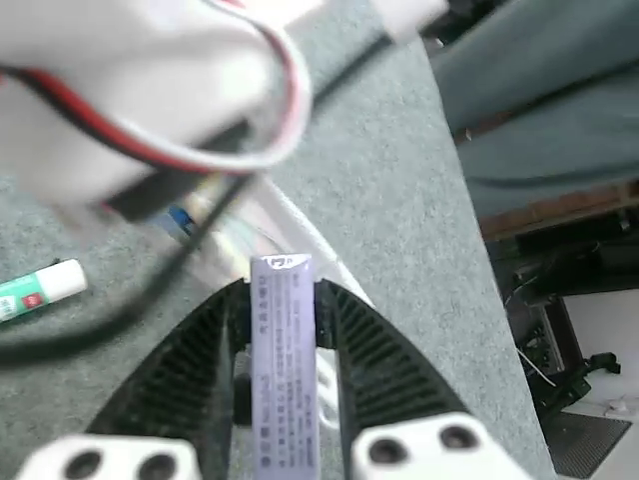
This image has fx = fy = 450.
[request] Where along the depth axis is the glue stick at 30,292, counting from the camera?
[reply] 9.8 in.
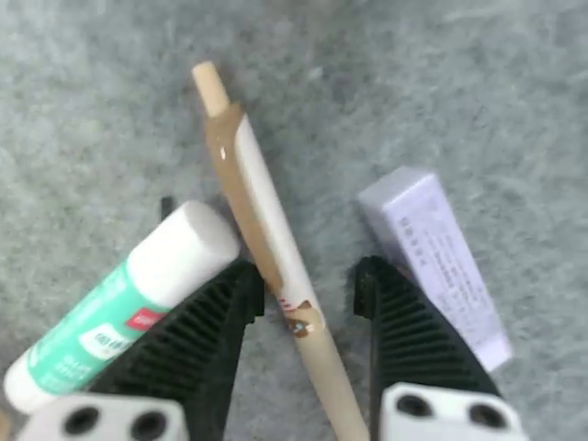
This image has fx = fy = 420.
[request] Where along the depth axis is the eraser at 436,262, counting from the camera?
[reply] 4.8 in.
